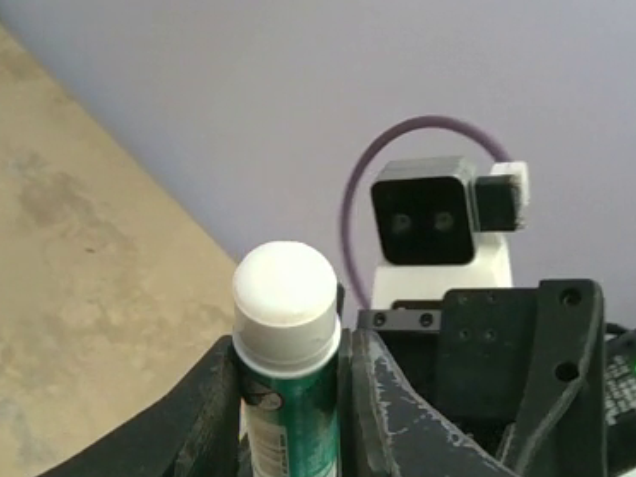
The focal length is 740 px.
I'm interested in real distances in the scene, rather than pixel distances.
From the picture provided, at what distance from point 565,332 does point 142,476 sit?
0.200 meters

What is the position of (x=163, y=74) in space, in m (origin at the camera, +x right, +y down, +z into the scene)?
(-0.172, -0.184, 0.823)

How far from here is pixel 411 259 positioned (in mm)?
320

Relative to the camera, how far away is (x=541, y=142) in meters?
0.721

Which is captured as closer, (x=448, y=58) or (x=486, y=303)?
(x=486, y=303)

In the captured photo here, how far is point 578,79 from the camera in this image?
68.9 centimetres

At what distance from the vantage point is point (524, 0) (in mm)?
681

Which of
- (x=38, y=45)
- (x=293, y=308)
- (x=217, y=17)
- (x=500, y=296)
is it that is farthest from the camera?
(x=38, y=45)

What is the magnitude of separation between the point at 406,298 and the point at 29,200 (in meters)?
0.472

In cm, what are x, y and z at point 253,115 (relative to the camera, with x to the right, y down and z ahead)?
(-7.0, -13.5, 80.5)

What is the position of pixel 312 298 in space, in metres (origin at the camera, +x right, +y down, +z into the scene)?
(-0.001, 0.010, 0.120)

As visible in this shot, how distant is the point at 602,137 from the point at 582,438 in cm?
53.1

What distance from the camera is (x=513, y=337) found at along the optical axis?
0.273m

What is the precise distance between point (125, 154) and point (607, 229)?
52.2 cm

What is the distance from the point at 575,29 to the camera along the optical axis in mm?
675

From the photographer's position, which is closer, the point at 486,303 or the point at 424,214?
the point at 486,303

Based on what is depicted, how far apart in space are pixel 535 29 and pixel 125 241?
0.446 m

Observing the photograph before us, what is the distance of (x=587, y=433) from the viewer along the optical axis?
235 mm

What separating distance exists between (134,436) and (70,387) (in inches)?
20.56

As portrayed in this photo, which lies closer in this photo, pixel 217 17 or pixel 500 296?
pixel 500 296

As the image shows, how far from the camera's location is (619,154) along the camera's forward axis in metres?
0.701

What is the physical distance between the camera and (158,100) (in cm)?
83.6

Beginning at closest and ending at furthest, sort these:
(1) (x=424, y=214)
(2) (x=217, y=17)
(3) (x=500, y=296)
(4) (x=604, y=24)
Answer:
(3) (x=500, y=296) < (1) (x=424, y=214) < (4) (x=604, y=24) < (2) (x=217, y=17)
